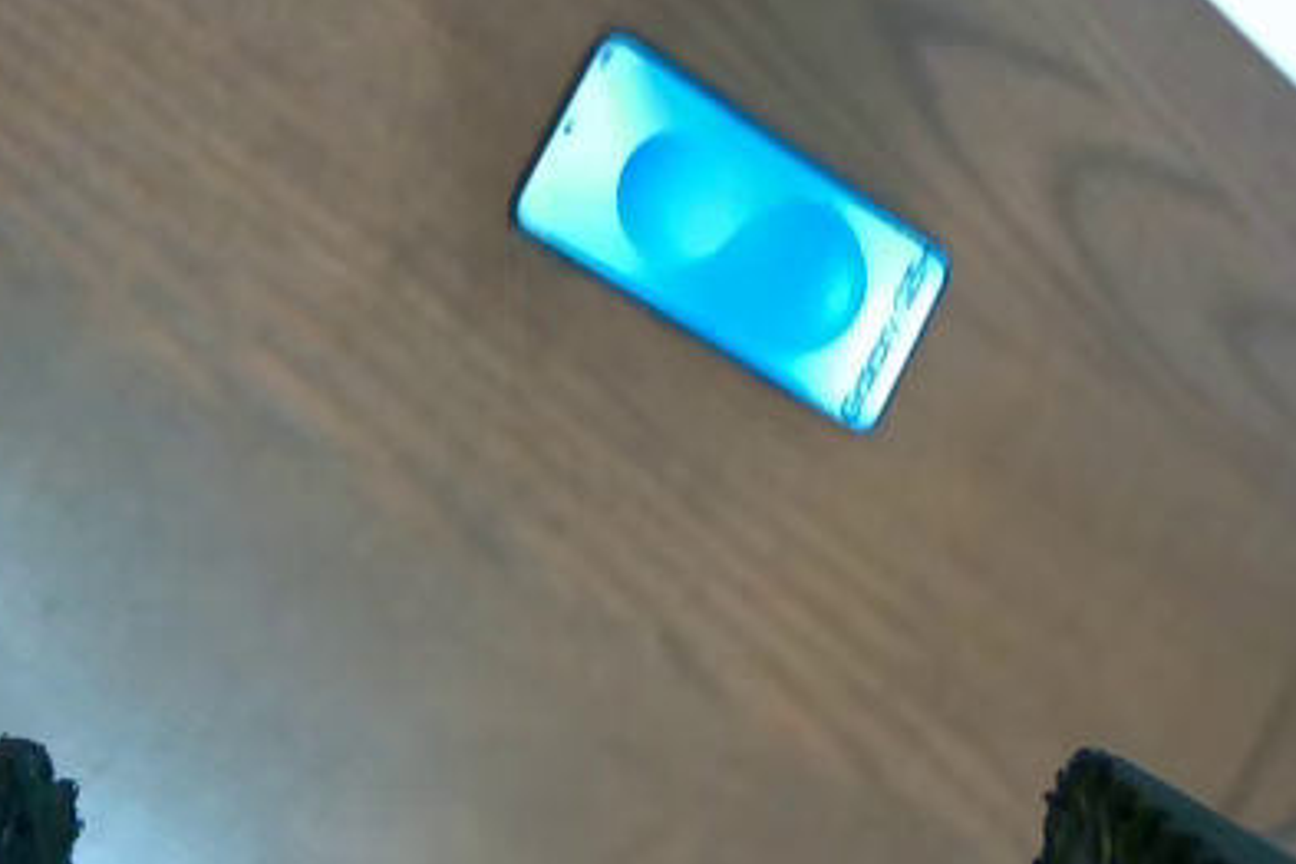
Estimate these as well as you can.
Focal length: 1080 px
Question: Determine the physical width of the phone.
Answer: about 0.073m

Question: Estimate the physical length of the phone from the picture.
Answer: about 0.152m

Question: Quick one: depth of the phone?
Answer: about 0.360m

